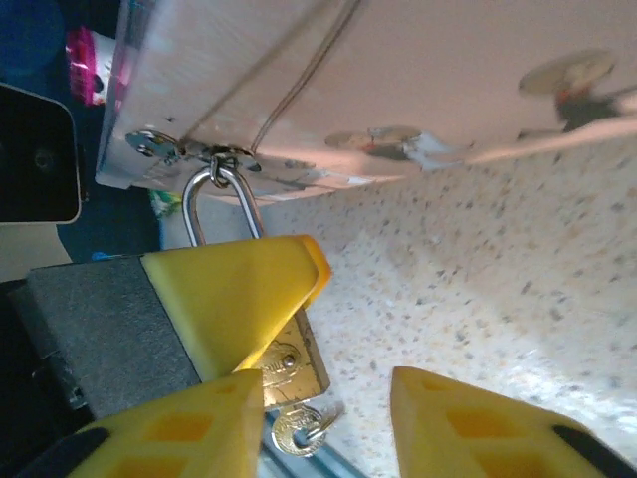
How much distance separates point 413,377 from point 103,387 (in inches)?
2.79

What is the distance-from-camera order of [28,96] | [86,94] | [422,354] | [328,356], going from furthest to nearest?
[86,94]
[328,356]
[422,354]
[28,96]

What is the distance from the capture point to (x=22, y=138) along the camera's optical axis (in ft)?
0.40

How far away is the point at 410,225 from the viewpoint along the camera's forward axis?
170mm

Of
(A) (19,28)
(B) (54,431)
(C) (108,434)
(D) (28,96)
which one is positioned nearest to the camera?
(C) (108,434)

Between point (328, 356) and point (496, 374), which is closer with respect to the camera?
point (496, 374)

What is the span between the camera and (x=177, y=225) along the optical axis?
1.743 ft

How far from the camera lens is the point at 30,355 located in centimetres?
10.1

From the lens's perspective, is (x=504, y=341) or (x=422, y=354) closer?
(x=504, y=341)

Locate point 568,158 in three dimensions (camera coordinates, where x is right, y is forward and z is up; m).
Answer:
(0.074, 0.115, 0.025)

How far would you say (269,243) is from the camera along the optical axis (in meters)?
0.10

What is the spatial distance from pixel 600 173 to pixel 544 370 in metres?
0.06

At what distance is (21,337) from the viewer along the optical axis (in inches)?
3.94

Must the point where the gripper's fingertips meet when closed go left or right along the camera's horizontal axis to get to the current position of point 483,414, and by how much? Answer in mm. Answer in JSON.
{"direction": "right", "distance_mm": 28}

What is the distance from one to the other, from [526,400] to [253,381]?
97mm

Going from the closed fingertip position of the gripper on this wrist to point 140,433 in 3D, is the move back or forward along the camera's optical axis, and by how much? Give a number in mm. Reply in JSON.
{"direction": "back", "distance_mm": 29}

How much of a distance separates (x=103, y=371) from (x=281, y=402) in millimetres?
45

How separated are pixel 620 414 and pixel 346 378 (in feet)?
0.43

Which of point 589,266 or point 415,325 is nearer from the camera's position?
point 589,266

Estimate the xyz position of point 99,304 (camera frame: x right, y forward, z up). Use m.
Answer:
(-0.051, 0.089, -0.014)

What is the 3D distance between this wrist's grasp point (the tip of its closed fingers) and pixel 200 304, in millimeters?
36

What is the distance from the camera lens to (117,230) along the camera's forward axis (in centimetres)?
64.1

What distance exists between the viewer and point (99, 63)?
1.456 ft

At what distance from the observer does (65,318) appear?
0.09 m

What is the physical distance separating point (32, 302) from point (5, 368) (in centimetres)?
1.8

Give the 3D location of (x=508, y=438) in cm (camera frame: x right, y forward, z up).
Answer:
(2.9, 6.0, -3.1)

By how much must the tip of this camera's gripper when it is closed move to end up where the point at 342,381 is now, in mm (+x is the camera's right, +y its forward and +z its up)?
(12, 126, -44)
